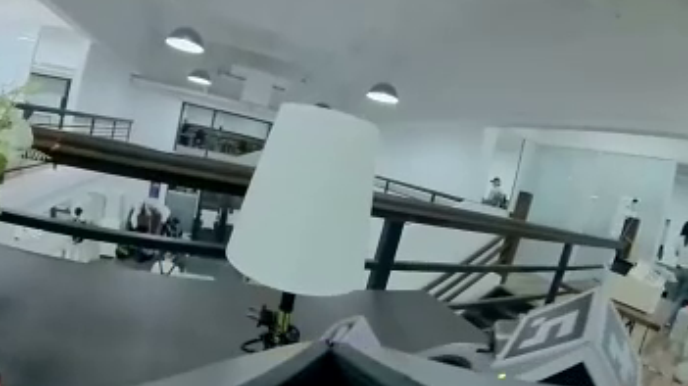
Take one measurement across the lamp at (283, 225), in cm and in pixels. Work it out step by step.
Physical span ≈ 13.6 cm
Opposite edges: (235, 219), (368, 236)
Apparent span = √((368 - 235)² + (236 - 219)²) = 134 px
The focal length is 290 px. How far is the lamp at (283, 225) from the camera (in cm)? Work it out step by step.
Depth = focal length · physical span / apparent span = 290 · 13.6 / 134 = 29.4 cm
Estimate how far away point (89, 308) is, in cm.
40.2
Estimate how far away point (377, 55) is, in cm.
498.4
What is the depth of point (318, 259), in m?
0.270
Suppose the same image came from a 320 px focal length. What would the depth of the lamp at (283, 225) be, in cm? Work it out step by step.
Depth = focal length · physical span / apparent span = 320 · 13.6 / 134 = 32.5 cm
